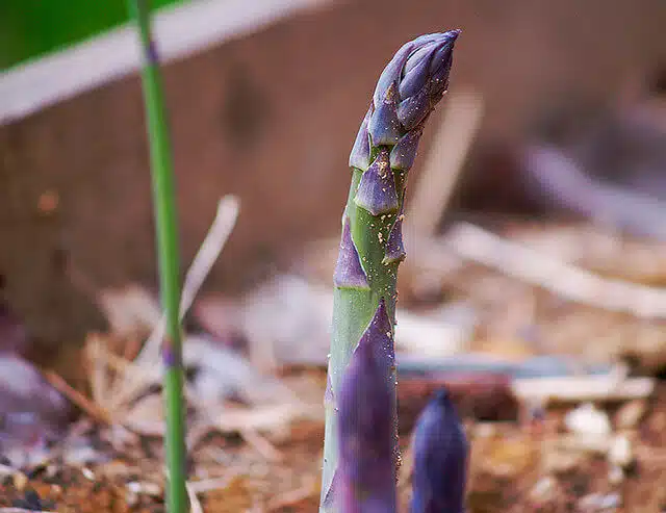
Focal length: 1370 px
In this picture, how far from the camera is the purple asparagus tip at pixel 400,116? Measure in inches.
10.1in
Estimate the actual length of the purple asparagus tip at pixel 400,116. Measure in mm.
35mm
